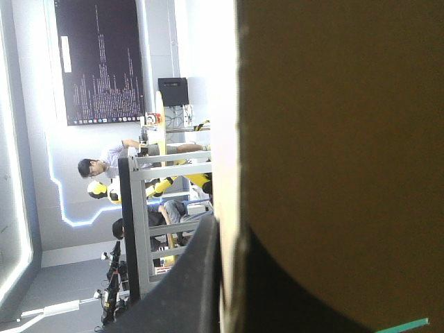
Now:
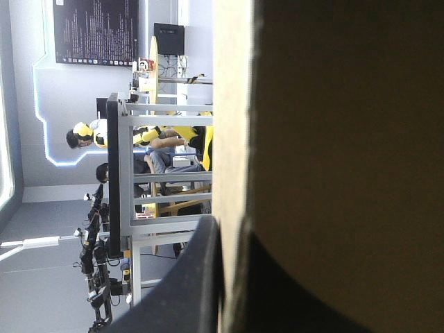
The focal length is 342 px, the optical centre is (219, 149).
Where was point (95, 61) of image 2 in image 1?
[104, 120]
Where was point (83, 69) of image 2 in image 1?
[94, 129]
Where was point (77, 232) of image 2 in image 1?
[97, 294]
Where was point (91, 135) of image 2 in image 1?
[105, 192]
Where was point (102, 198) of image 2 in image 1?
[119, 256]
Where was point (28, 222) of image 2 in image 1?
[48, 288]
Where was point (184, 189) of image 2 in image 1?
hidden
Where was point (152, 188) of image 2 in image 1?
[169, 239]
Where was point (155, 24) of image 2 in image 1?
[159, 79]
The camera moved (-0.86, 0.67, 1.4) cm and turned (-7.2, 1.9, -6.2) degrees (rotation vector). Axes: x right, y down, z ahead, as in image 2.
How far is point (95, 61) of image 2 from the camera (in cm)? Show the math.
In image 1: (104, 120)
Lens distortion: small
Without the rotation = (104, 120) rotated by (7.2, -1.9, 6.2) degrees = (95, 62)
Parallax in y = 62 - 61 = 1 px, too small to triangulate
Estimated depth: about 537.8 cm
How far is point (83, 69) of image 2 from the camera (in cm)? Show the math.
In image 1: (94, 129)
Lens distortion: small
Without the rotation = (94, 129) rotated by (7.2, -1.9, 6.2) degrees = (84, 70)
Parallax in x = 84 - 83 = 1 px, too small to triangulate
Estimated depth: about 538.9 cm
